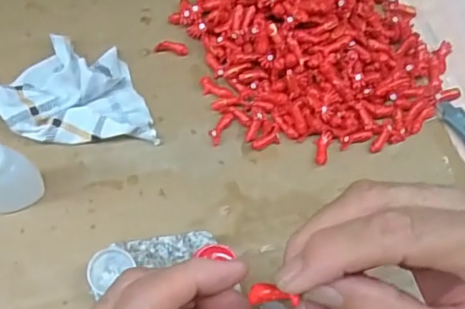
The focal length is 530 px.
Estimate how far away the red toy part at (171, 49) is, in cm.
36.2
